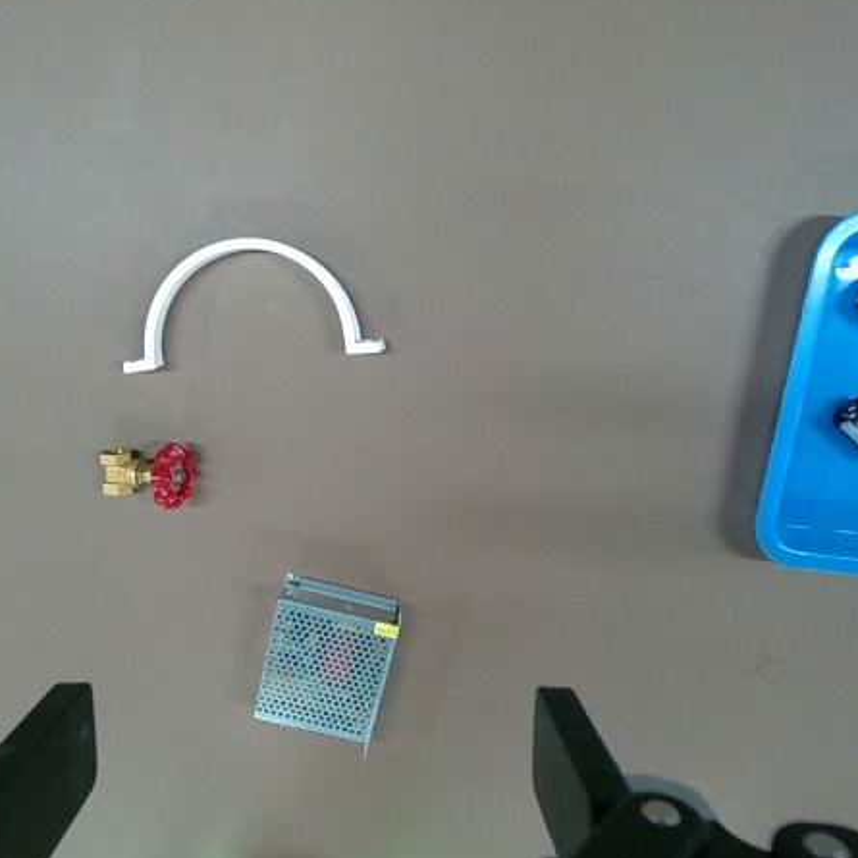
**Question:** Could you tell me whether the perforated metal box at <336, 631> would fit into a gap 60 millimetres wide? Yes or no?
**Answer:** no

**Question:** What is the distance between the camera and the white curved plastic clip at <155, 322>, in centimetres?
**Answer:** Somewhere near 56.6 centimetres.

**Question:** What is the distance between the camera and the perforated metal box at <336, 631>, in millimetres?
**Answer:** The depth is 594 millimetres.

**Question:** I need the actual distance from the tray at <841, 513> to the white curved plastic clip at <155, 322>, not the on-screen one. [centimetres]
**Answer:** Roughly 55.4 centimetres.

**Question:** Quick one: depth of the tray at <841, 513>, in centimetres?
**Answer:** Depth: 58.3 centimetres.

